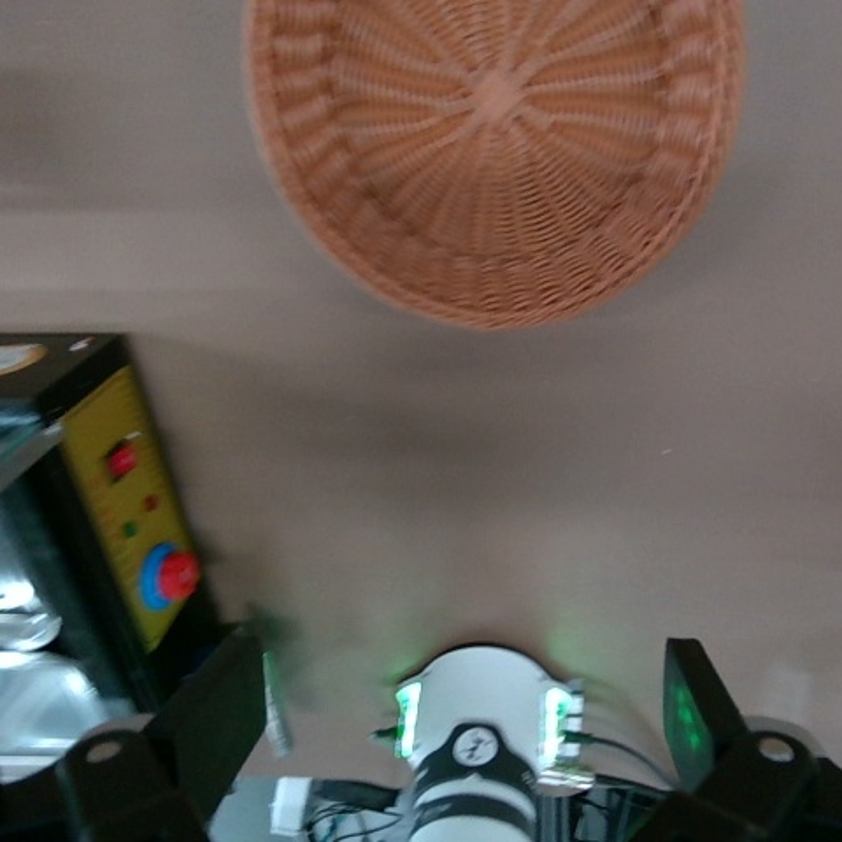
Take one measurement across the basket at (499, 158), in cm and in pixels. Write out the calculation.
Actual span ≈ 28.3 cm
Edge pixels: (269, 164), (721, 164)
Span in the image = 721 − 269 = 452 px
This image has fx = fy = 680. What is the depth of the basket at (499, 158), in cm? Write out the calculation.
Depth = focal length × actual span / span in the image = 680 × 28.3 / 452 = 42.6 cm
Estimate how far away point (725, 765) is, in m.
0.102
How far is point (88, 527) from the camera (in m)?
0.500
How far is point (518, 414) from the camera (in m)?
0.578
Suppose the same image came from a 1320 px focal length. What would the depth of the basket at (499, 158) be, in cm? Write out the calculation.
Depth = focal length × actual span / span in the image = 1320 × 28.3 / 452 = 82.6 cm
